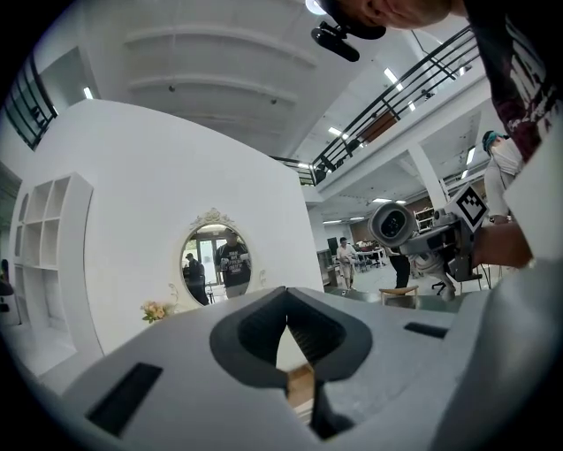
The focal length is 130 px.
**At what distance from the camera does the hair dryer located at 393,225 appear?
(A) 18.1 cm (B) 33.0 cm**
A

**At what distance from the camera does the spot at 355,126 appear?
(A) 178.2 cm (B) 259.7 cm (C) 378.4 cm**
B

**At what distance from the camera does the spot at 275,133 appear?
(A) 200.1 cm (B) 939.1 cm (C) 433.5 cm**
C

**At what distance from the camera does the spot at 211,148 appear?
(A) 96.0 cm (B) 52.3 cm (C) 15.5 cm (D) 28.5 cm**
A

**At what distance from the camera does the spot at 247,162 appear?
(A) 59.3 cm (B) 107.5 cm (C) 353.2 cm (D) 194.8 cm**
B

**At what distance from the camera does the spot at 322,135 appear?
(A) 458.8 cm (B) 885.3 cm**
A

